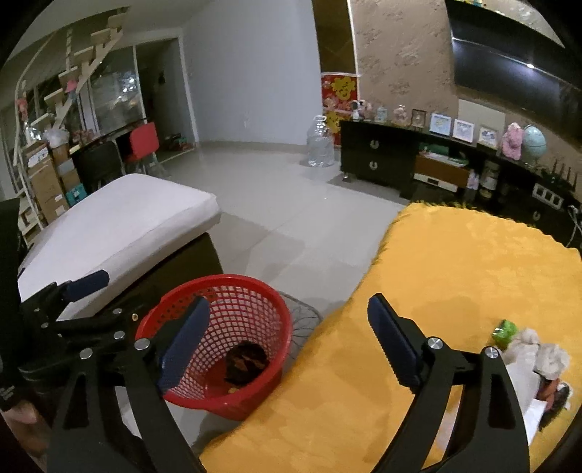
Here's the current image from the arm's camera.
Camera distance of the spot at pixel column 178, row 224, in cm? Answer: It's 47.8 cm away.
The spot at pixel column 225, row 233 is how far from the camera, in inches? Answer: Its depth is about 45.7 in.
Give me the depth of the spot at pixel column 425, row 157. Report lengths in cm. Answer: 109.0 cm from the camera.
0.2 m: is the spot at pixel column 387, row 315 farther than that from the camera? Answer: No.
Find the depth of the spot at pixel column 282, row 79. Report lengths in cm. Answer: Approximately 181.1 cm.
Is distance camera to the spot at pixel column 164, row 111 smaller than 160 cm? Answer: No.
